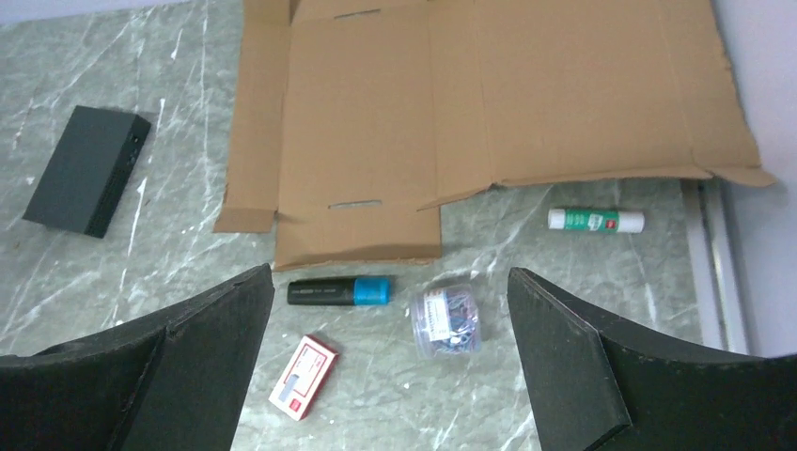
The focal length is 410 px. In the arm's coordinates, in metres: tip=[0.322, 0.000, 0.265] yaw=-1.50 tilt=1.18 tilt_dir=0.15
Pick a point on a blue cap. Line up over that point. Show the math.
Blue cap: at (372, 291)
Where the gripper would land: (448, 318)
Error right in the picture ~ -0.075 m
Error up in the picture ~ 0.028 m
Picture right, in the arm's axes = (cos(yaw), sin(yaw)) = (cos(-1.50), sin(-1.50)) = (0.071, -0.997)
Picture up, in the arm's axes = (-sin(yaw), cos(yaw)) = (0.997, 0.071)
Move = error right * picture right + error up * picture up = -0.075 * (0.071, -0.997) + 0.028 * (0.997, 0.071) = (0.023, 0.077) m
New position = tip + move = (0.322, 0.000) + (0.023, 0.077) = (0.345, 0.077) m
Distance to move = sqrt(0.023**2 + 0.077**2) = 0.080 m
Lined up already (within 0.02 m)? 0.080 >= 0.02, so no
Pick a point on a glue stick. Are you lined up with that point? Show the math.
Glue stick: at (596, 219)
Where the gripper would land: (448, 318)
Error right in the picture ~ 0.135 m
Error up in the picture ~ 0.091 m
Picture right, in the arm's axes = (cos(yaw), sin(yaw)) = (cos(-1.50), sin(-1.50)) = (0.071, -0.997)
Picture up, in the arm's axes = (-sin(yaw), cos(yaw)) = (0.997, 0.071)
Move = error right * picture right + error up * picture up = 0.135 * (0.071, -0.997) + 0.091 * (0.997, 0.071) = (0.100, -0.128) m
New position = tip + move = (0.322, 0.000) + (0.100, -0.128) = (0.422, -0.128) m
Distance to move = sqrt(0.100**2 + (-0.128)**2) = 0.162 m
Lined up (within 0.02 m)? 0.162 >= 0.02, so no
